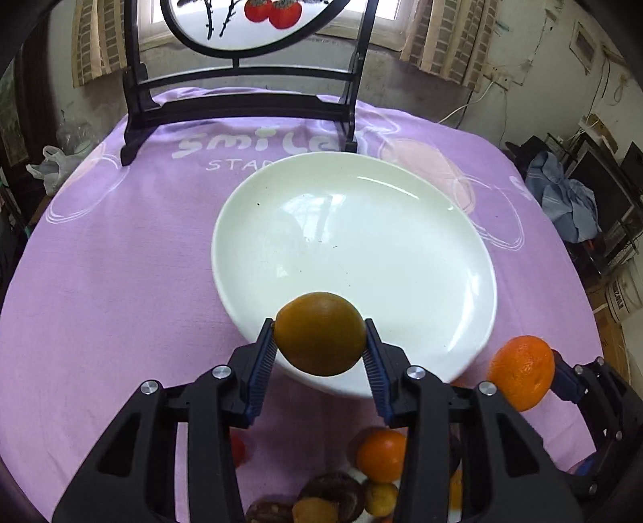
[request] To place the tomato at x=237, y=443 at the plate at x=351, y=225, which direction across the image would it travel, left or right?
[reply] Right
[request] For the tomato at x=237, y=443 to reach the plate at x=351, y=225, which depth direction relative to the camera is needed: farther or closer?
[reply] Farther
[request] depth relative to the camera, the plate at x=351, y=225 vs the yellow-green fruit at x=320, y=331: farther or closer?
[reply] Farther
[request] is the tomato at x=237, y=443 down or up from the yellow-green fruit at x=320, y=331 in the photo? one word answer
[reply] Down
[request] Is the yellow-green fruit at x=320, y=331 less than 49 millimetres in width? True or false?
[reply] True
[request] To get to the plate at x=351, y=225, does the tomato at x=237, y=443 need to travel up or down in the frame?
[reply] Up
